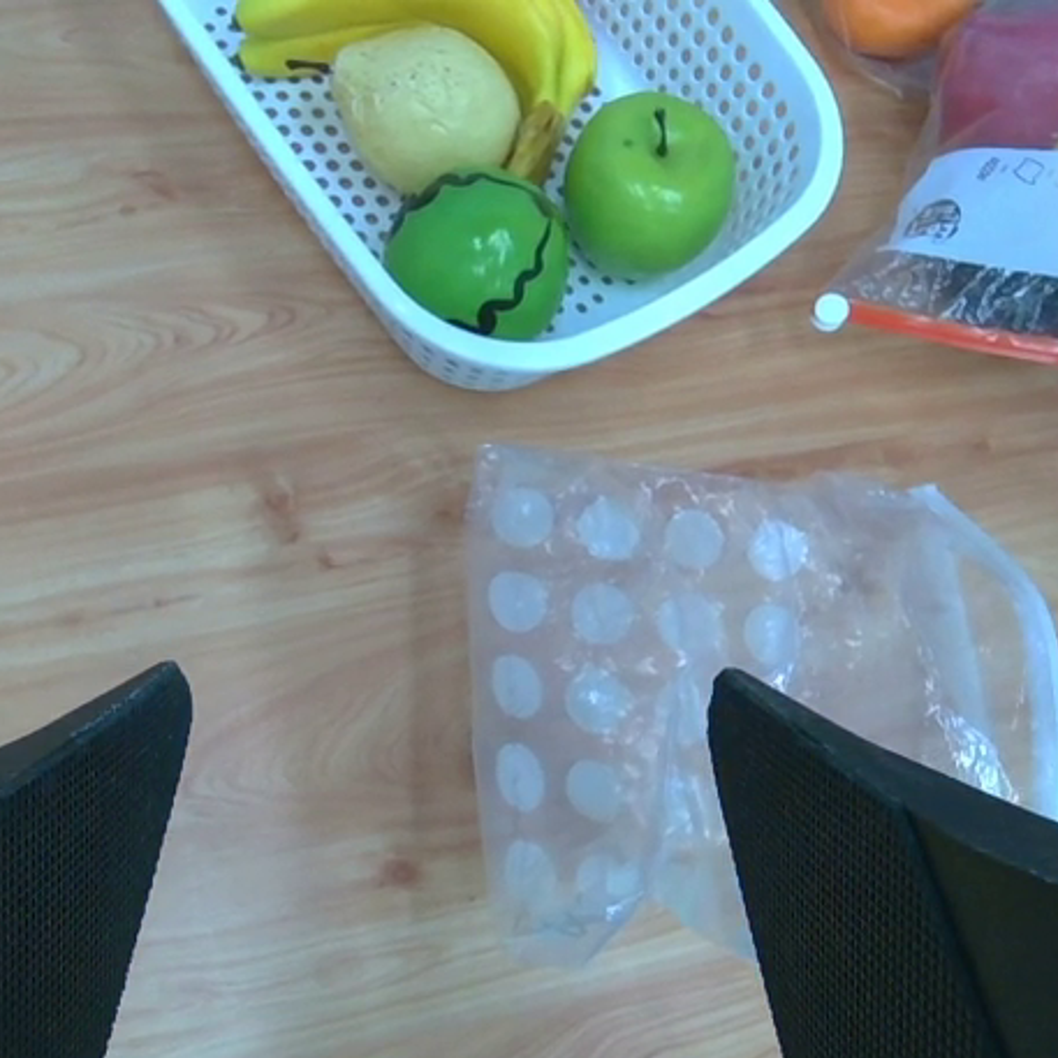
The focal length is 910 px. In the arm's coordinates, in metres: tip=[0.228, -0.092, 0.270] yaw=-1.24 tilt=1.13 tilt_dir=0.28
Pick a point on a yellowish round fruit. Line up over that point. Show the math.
Yellowish round fruit: pixel (427, 103)
Going straight down, the gripper lands at: (384, 763)
Gap right in the picture ≈ 0.008 m
Gap up in the picture ≈ 0.281 m
Picture right, in the arm's axes = (cos(yaw), sin(yaw)) = (cos(-1.24), sin(-1.24)) = (0.325, -0.946)
Picture up, in the arm's axes = (-sin(yaw), cos(yaw)) = (0.946, 0.325)
Move = gap right * picture right + gap up * picture up = 0.008 * (0.325, -0.946) + 0.281 * (0.946, 0.325) = (0.268, 0.084) m
Target = tip + move = (0.228, -0.092) + (0.268, 0.084) = (0.496, -0.008) m
Distance to move = sqrt(0.268^2 + 0.084^2) = 0.281 m
Lined up before moving (within 0.02 m)? 0.281 >= 0.02, so no
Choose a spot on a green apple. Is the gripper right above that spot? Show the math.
Green apple: pixel (654, 163)
Going straight down, the gripper lands at: (384, 763)
Gap right in the picture ≈ 0.110 m
Gap up in the picture ≈ 0.259 m
Picture right, in the arm's axes = (cos(yaw), sin(yaw)) = (cos(-1.24), sin(-1.24)) = (0.325, -0.946)
Picture up, in the arm's axes = (-sin(yaw), cos(yaw)) = (0.946, 0.325)
Move = gap right * picture right + gap up * picture up = 0.110 * (0.325, -0.946) + 0.259 * (0.946, 0.325) = (0.281, -0.020) m
Target = tip + move = (0.228, -0.092) + (0.281, -0.020) = (0.509, -0.112) m
Distance to move = sqrt(0.281^2 + (-0.020)^2) = 0.282 m
Lined up (within 0.02 m)? 0.282 >= 0.02, so no
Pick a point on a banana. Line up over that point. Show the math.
Banana: pixel (304, 56)
Going straight down, the gripper lands at: (384, 763)
Gap right in the picture ≈ -0.050 m
Gap up in the picture ≈ 0.340 m
Picture right, in the arm's axes = (cos(yaw), sin(yaw)) = (cos(-1.24), sin(-1.24)) = (0.325, -0.946)
Picture up, in the arm's axes = (-sin(yaw), cos(yaw)) = (0.946, 0.325)
Move = gap right * picture right + gap up * picture up = -0.050 * (0.325, -0.946) + 0.340 * (0.946, 0.325) = (0.305, 0.158) m
Target = tip + move = (0.228, -0.092) + (0.305, 0.158) = (0.533, 0.066) m
Distance to move = sqrt(0.305^2 + 0.158^2) = 0.343 m
Lined up before moving (within 0.02 m)? 0.343 >= 0.02, so no
